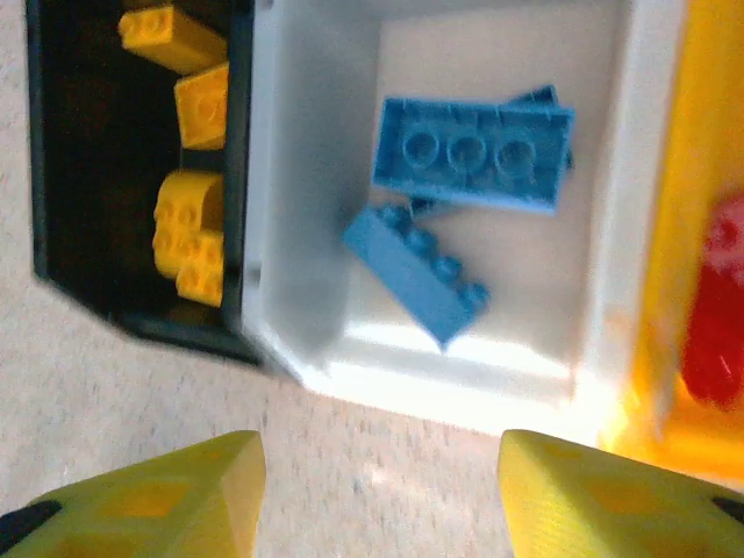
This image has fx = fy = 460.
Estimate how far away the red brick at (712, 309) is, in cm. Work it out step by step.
Physical size ≈ 5.7 cm
Opposite edges: (712, 224), (712, 402)
Apparent size = 402 - 224 = 178 px
Distance = focal length · physical size / apparent size = 460 · 5.7 / 178 = 14.7 cm
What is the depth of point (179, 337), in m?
0.229
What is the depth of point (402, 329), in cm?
21.7
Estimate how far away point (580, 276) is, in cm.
18.5
